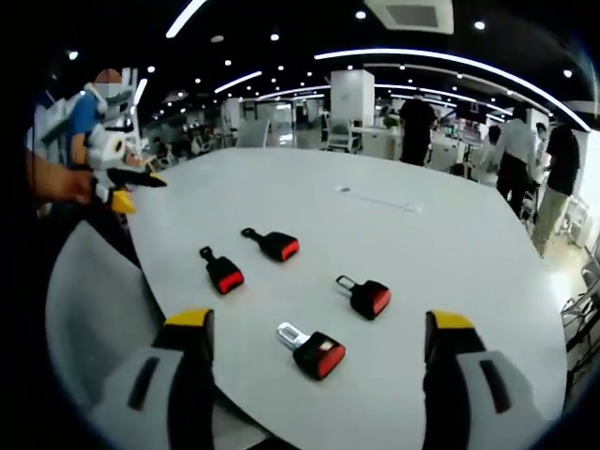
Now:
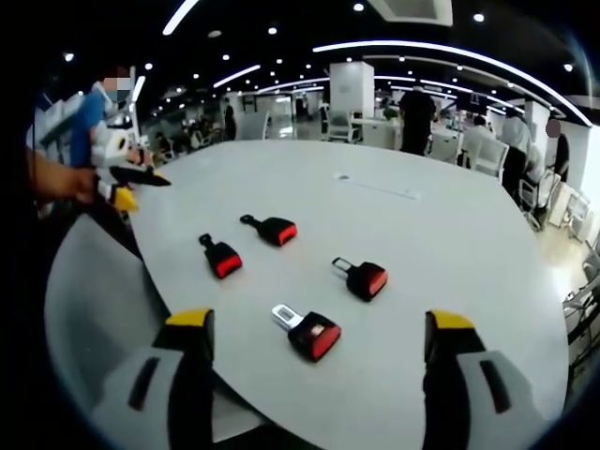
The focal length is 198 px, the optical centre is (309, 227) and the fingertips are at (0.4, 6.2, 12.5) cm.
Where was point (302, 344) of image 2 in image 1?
[308, 361]
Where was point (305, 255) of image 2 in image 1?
[308, 272]
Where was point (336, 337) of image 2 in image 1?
[340, 356]
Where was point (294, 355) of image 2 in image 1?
[299, 374]
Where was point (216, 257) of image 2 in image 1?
[217, 272]
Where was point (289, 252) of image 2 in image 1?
[291, 269]
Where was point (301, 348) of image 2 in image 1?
[306, 367]
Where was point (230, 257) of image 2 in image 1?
[232, 273]
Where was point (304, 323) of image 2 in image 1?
[309, 342]
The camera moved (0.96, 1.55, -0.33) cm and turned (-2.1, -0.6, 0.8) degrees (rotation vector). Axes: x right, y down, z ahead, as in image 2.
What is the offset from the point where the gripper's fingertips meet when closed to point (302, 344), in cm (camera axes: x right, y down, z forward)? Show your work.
Same point in image 1: (308, 361)
Lens distortion: significant, but it mostly cancels in the depth
With the camera's turn undone = (308, 361) rotated by (2.1, 0.6, -0.8) degrees = (312, 351)
Shift in x = 312 - 302 = 10 px
Pixels from centre = 312 - 309 = 3 px
Depth = (focal length · move right - pixels from centre · move ahead) / shift = (198 · 0.96 - 3 · (-0.33)) / 10 = (190.08 - (-0.99)) / 10 = 191.07 / 10 = 19.1 cm
Right of the camera ≈ -0.8 cm
Down from the camera ≈ 12.8 cm
Offset = (right, down, depth) - fingertips = (-0.8, 12.8, 19.1) - (0.4, 6.2, 12.5) = (-1.2, 6.6, 6.6) cm
Would closing now pinch that exact spot? no
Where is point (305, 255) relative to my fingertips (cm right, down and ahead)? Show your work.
Same point in image 1: (308, 272)
Lens distortion: small
With the camera's turn undone = (308, 272) rotated by (2.1, 0.6, -0.8) degrees = (311, 264)
Shift in y = 264 - 255 = 9 px, too small to triangulate
Depth by eye ≈ 34.3 cm
Right of the camera = (x - centre x) · depth / focal length = (305 - 309) · 34.3 / 198 = -0.7 cm
Down from the camera = (y - centre y) · depth / focal length = (255 - 227) · 34.3 / 198 = 4.9 cm
Offset = (right, down, depth) - fingertips = (-0.7, 4.9, 34.3) - (0.4, 6.2, 12.5) = (-1.1, -1.3, 21.8) cm
Would closing now pinch that exact spot? no
